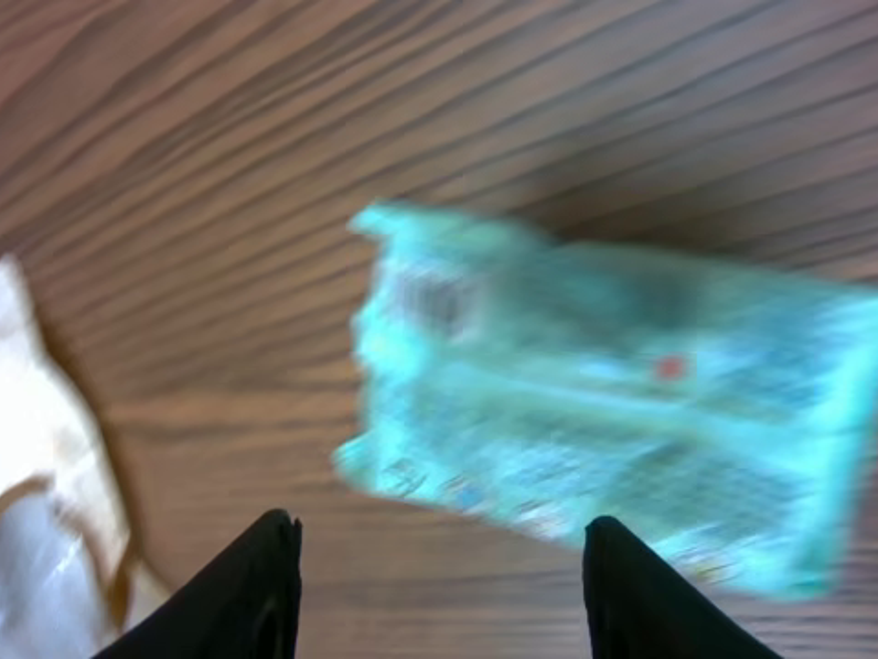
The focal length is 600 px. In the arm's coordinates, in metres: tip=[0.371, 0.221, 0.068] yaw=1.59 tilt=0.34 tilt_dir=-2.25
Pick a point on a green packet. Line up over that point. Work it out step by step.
Green packet: pixel (648, 385)
Where the gripper would land: (528, 398)
Offset right in the picture ≈ 0.031 m
Offset up in the picture ≈ 0.011 m
Picture right, in the arm's axes = (cos(yaw), sin(yaw)) = (cos(1.59), sin(1.59)) = (-0.019, 1.000)
Picture up, in the arm's axes = (-sin(yaw), cos(yaw)) = (-1.000, -0.019)
Move = offset right × picture right + offset up × picture up = 0.031 × (-0.019, 1.000) + 0.011 × (-1.000, -0.019) = (-0.012, 0.031) m
Goal = tip + move = (0.371, 0.221) + (-0.012, 0.031) = (0.359, 0.252) m
Distance to move = √((-0.012)² + 0.031²) = 0.033 m
Lined up before the move (within 0.02 m)? 0.033 ≥ 0.02, so no
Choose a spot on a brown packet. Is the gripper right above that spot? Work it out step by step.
Brown packet: pixel (13, 579)
Where the gripper would land: (528, 398)
Offset right in the picture ≈ -0.183 m
Offset up in the picture ≈ -0.082 m
Picture right, in the arm's axes = (cos(yaw), sin(yaw)) = (cos(1.59), sin(1.59)) = (-0.019, 1.000)
Picture up, in the arm's axes = (-sin(yaw), cos(yaw)) = (-1.000, -0.019)
Move = offset right × picture right + offset up × picture up = -0.183 × (-0.019, 1.000) + (-0.082) × (-1.000, -0.019) = (0.085, -0.181) m
Goal = tip + move = (0.371, 0.221) + (0.085, -0.181) = (0.456, 0.040) m
Distance to move = √(0.085² + (-0.181)²) = 0.200 m
Lined up (within 0.02 m)? 0.200 ≥ 0.02, so no
